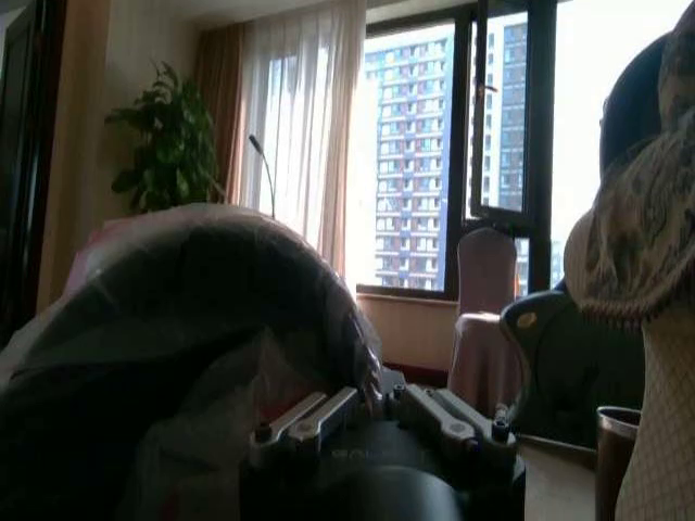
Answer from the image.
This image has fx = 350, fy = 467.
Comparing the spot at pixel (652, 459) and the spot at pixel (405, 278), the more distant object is the spot at pixel (405, 278).
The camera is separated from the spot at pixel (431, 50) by 2.93 metres.
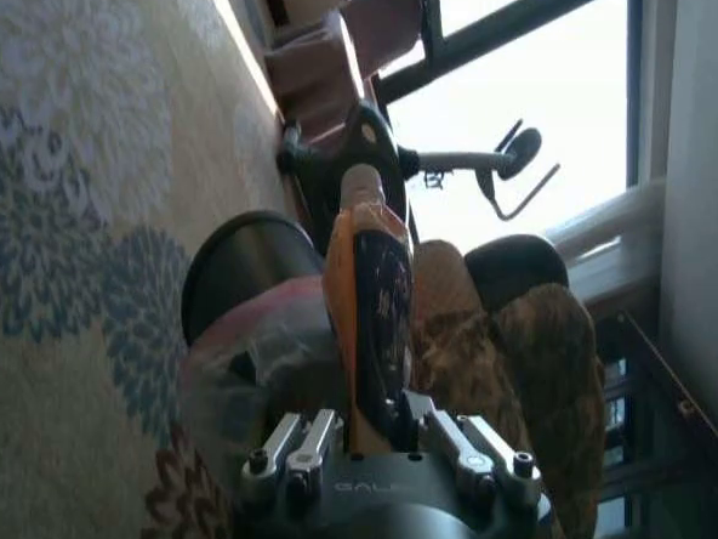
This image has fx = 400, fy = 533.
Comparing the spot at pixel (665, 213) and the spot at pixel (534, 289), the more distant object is the spot at pixel (665, 213).
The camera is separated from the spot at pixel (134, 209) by 0.81 metres.
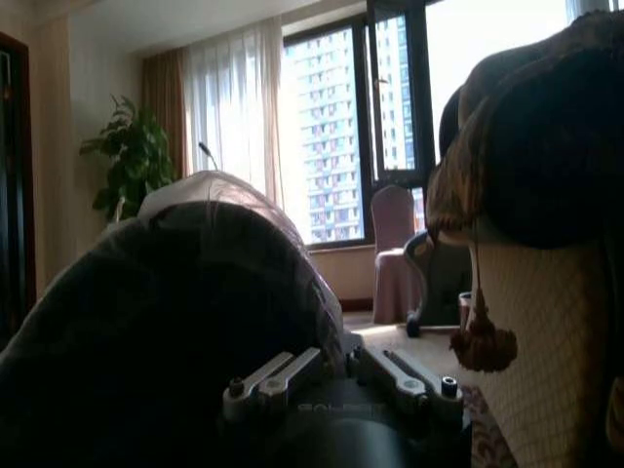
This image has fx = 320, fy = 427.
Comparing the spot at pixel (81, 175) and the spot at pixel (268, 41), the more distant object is the spot at pixel (268, 41).
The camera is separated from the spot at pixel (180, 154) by 3.52 metres.
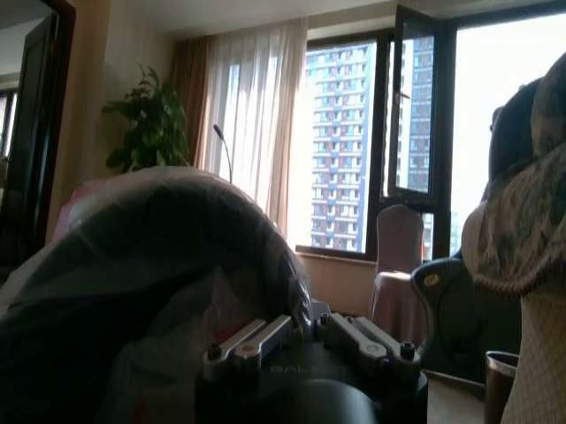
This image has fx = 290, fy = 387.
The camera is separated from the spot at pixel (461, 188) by 2.60 metres.
